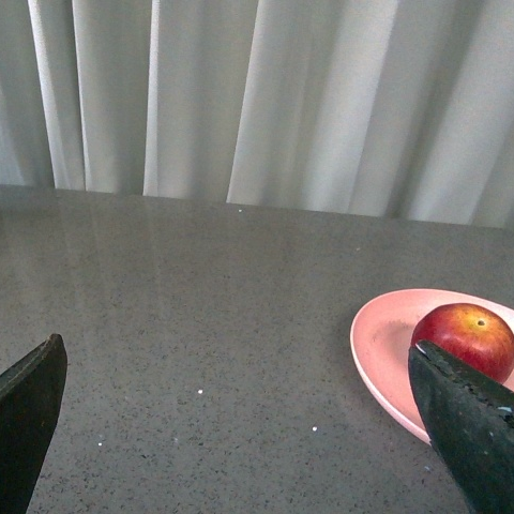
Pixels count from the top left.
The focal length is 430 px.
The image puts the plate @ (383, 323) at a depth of 46.0 cm.
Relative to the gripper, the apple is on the right.
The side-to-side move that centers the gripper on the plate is 19.7 cm right.
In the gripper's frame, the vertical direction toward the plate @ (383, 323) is down.
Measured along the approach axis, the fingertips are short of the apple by 20.4 cm.
